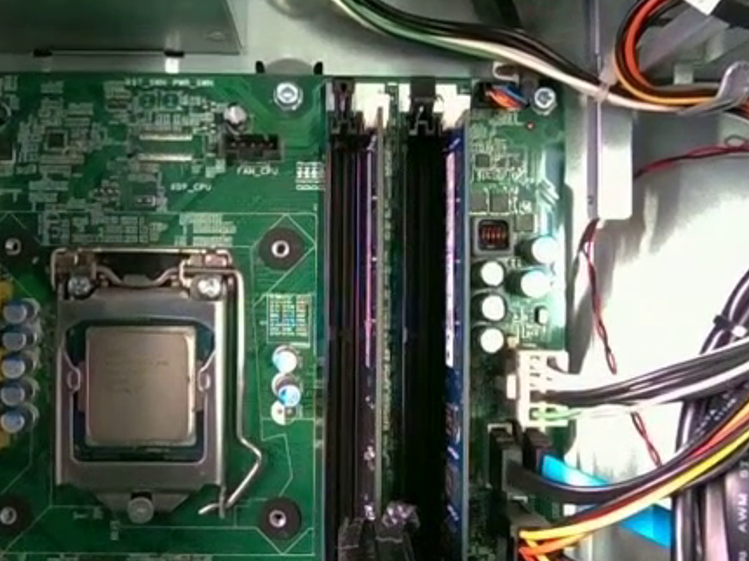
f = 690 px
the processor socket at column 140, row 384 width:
30 millimeters
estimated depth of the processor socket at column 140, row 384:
187 millimeters
